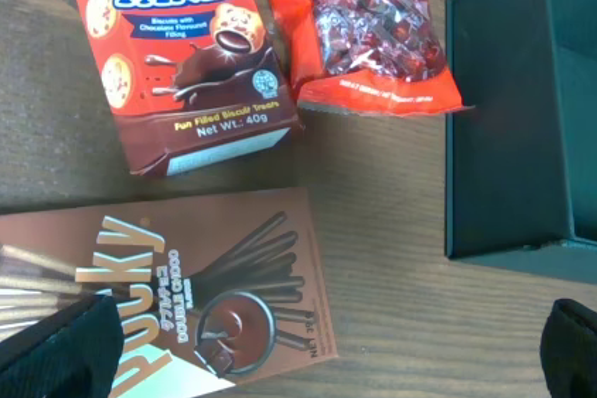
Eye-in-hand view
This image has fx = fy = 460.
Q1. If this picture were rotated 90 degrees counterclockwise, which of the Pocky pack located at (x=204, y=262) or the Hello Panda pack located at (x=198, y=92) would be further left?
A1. the Hello Panda pack

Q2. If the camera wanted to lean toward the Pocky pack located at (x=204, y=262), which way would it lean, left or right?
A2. left

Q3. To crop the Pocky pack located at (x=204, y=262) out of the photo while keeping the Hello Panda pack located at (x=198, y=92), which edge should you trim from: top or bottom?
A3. bottom

